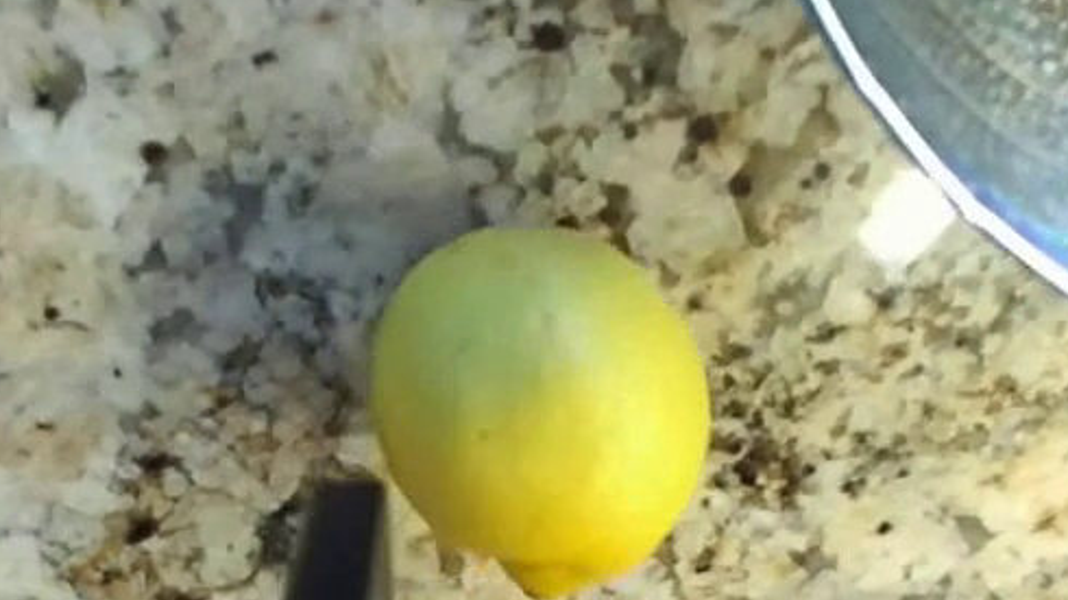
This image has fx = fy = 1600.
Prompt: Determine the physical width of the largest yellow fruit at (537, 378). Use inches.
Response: 2.4

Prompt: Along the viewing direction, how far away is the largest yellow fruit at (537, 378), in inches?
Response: 10.3

